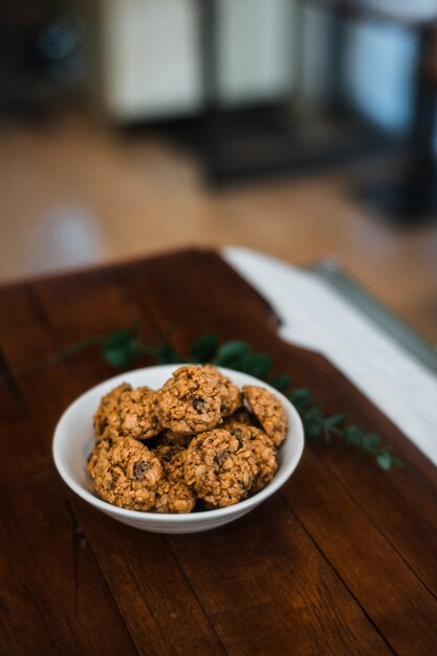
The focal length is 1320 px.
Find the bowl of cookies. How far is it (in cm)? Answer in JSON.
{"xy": [177, 446], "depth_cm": 85.7}
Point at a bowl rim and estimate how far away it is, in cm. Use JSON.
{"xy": [176, 516], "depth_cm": 79.6}
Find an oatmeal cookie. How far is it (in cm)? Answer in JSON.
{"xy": [220, 467], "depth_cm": 81.9}
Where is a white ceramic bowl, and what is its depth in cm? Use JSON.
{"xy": [194, 522], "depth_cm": 81.1}
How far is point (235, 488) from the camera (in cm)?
81.3
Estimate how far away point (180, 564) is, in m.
0.84
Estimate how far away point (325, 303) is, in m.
1.23
